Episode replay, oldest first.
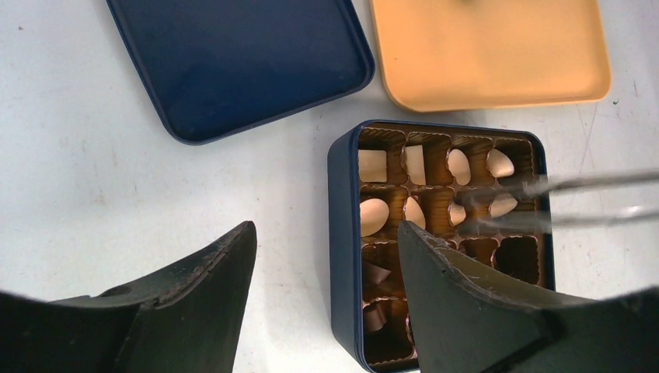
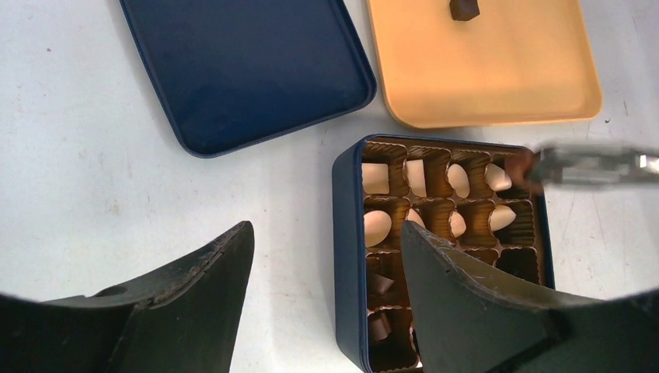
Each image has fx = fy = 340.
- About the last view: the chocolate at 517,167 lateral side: Right.
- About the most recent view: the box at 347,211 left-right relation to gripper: Right.
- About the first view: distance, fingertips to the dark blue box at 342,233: 110mm.
